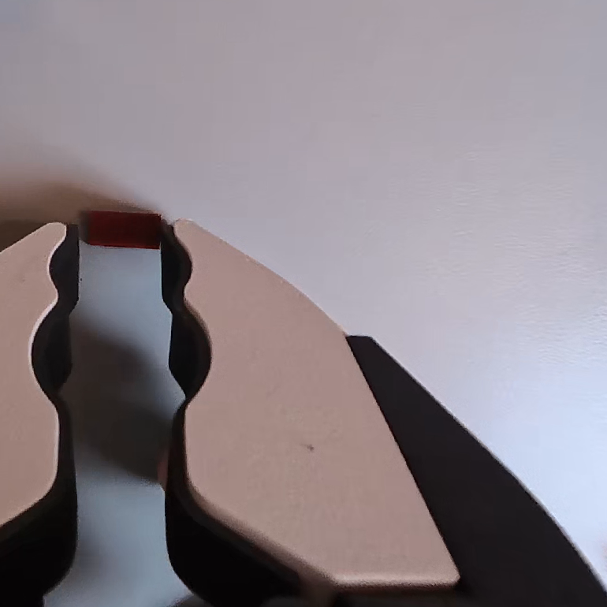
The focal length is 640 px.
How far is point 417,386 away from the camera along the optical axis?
3.72 inches

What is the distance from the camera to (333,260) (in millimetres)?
155

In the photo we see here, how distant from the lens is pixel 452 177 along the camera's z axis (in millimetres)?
160

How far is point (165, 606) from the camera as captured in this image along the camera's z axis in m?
0.151

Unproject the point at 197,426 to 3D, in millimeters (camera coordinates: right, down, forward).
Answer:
(-14, 15, 80)

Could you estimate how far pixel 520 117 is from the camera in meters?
0.163

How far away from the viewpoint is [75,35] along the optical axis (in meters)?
0.134

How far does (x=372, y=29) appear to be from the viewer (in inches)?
5.99

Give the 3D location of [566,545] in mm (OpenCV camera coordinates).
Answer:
(25, 25, 78)

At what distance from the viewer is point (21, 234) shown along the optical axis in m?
0.134

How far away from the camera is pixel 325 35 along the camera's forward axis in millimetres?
149
